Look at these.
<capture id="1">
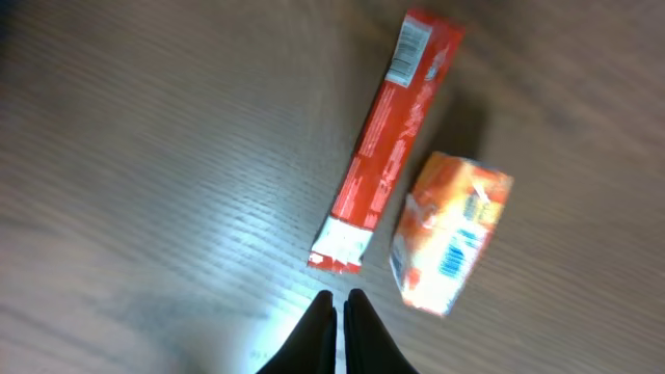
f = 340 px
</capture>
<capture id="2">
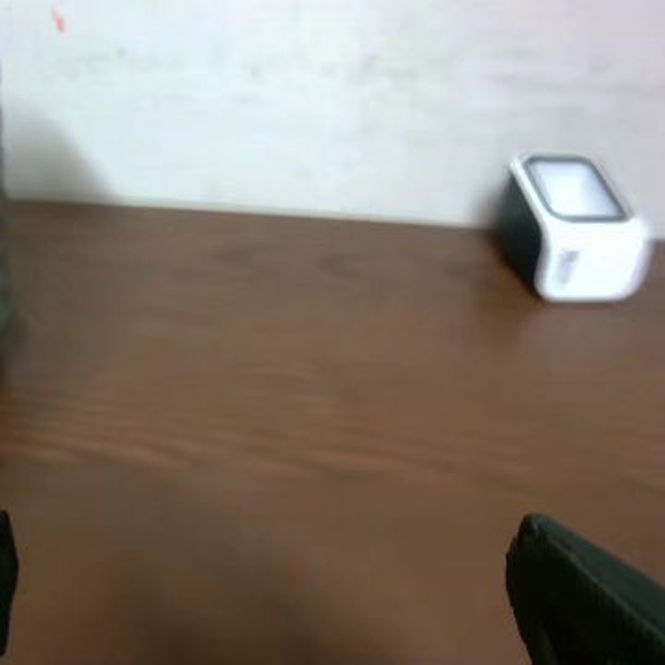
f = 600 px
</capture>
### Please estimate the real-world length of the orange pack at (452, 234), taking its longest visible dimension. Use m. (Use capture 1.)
0.076

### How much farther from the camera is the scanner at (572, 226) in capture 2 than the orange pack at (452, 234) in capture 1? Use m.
0.309

